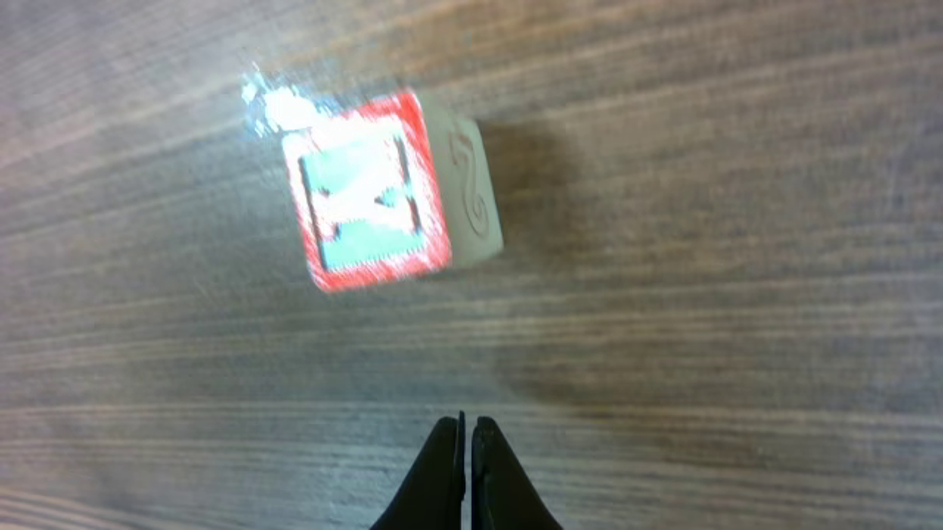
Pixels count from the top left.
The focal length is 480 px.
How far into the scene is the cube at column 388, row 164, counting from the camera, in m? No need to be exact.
About 0.08 meters.
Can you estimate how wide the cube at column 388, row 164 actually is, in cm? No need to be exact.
About 4 centimeters.
